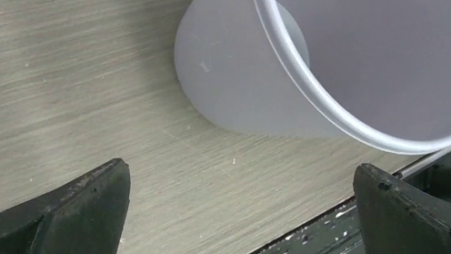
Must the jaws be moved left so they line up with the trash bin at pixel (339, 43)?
No

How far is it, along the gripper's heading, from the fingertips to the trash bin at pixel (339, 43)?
Roughly 11.2 in

